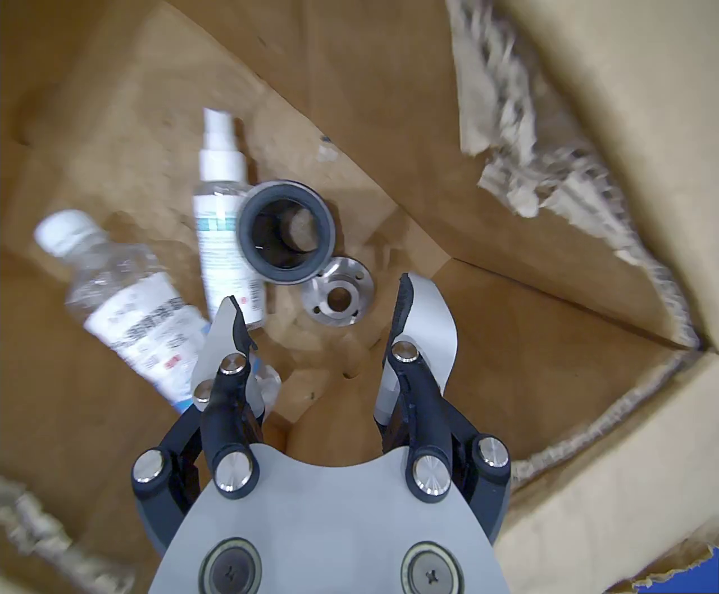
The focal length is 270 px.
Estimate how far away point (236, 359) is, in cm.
8.3
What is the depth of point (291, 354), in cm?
23.0
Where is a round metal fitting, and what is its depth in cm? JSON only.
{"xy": [340, 293], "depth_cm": 20.8}
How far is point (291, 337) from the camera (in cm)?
22.5
